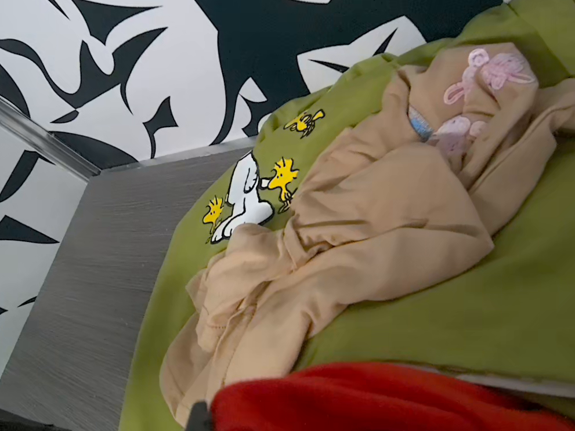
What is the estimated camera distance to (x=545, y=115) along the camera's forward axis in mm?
226

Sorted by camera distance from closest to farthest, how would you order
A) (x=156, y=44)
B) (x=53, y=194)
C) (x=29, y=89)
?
(x=156, y=44) < (x=29, y=89) < (x=53, y=194)

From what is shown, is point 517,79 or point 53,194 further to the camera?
point 53,194

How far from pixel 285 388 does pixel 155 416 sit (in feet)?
1.04

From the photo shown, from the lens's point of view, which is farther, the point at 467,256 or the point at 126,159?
the point at 126,159

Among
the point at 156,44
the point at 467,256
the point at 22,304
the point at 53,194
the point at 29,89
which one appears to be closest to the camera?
the point at 467,256

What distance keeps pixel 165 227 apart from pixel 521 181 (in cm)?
40.2

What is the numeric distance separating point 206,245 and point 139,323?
0.15m

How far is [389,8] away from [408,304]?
0.24 metres

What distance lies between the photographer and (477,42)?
0.29 meters

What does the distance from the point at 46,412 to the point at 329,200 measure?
46.5cm

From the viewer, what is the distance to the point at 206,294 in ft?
0.95

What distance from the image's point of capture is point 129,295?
483 millimetres

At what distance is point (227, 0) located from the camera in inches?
14.12

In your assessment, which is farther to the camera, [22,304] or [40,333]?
[22,304]

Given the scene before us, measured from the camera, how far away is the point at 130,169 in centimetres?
63.2

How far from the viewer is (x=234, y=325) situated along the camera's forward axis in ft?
0.84

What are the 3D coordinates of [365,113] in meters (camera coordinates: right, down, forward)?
(0.059, -0.078, 0.328)

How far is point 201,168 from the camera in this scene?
1.705 feet

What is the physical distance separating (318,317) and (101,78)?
451 millimetres

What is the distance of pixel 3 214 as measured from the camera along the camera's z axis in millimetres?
632

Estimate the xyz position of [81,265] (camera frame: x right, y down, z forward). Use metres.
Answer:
(-0.334, 0.077, 0.583)

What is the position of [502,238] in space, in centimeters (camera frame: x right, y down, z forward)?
(10.6, 1.0, 22.3)
